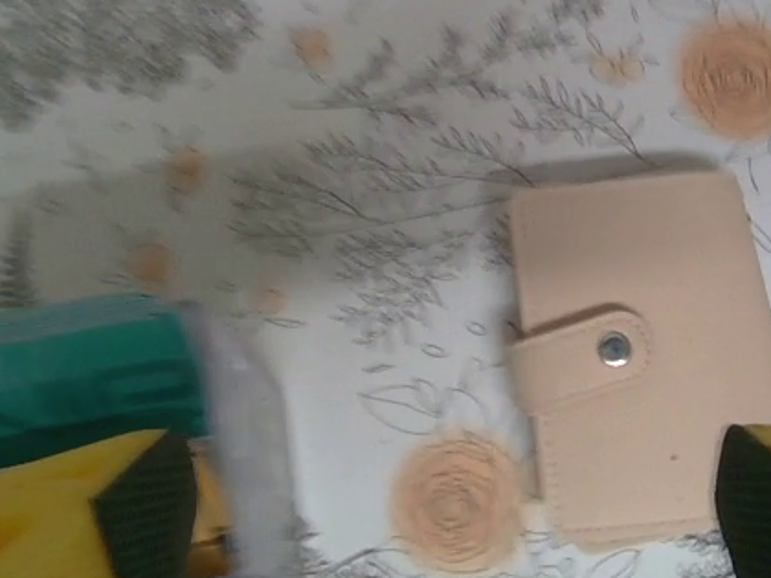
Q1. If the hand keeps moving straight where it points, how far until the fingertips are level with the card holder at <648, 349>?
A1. 104 mm

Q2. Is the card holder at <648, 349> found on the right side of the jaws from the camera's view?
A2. yes

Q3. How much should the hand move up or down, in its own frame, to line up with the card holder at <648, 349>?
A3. down 62 mm

